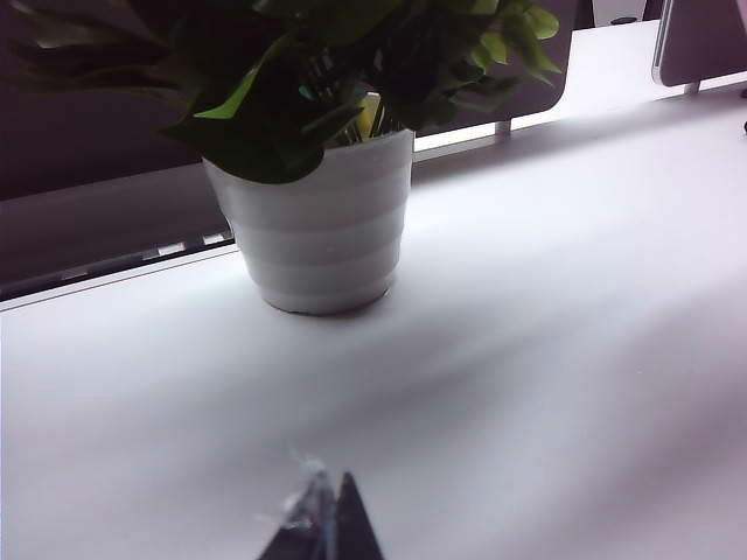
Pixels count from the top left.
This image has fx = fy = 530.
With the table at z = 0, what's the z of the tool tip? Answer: 13.9 centimeters
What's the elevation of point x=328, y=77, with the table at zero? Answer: 17.2 centimeters
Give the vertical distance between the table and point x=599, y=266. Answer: 0.0 centimeters
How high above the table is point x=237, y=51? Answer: 19.0 centimeters
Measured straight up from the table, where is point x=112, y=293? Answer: 0.0 centimeters
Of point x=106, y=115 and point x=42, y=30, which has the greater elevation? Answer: point x=42, y=30
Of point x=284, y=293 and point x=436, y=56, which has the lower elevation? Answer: point x=284, y=293
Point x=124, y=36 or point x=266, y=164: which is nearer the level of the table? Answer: point x=266, y=164
